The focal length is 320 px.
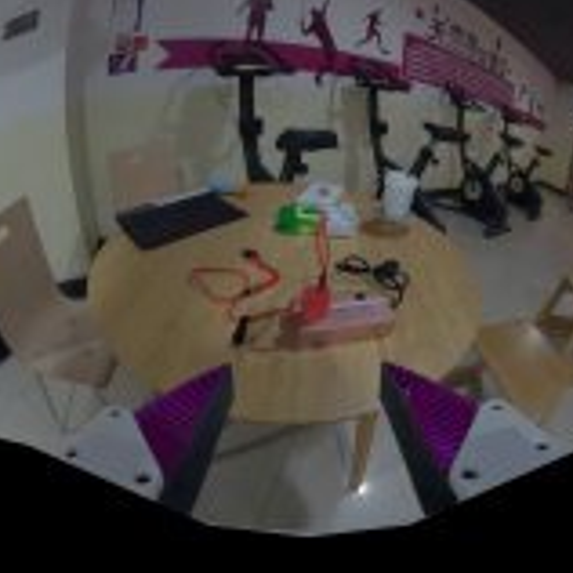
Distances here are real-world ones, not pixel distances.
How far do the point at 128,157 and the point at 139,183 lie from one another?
5.90 inches

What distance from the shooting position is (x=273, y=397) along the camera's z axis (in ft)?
1.277

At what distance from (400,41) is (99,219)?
9.907 ft

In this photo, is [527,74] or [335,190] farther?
[527,74]

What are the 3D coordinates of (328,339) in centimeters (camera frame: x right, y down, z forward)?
(6.1, 7.9, 46.6)

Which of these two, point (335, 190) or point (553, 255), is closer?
point (335, 190)

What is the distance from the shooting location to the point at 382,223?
0.826 meters

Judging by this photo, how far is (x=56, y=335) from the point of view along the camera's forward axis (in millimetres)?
884

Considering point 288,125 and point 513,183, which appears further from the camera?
point 513,183

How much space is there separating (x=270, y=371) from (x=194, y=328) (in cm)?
14.6

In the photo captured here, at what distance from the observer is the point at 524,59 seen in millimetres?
2881

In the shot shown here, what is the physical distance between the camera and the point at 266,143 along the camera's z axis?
2.267 meters

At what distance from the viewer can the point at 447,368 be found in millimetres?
428

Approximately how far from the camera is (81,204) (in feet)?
5.102

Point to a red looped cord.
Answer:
[255,281]

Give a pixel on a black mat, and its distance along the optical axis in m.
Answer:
(175, 215), 0.809 m

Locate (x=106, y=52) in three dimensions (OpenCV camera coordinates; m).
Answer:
(-1.210, -1.434, 1.345)

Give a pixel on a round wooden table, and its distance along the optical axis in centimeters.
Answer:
[230,324], 49.8 centimeters

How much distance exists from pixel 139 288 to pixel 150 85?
1814mm

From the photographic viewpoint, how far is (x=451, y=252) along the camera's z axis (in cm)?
73.5
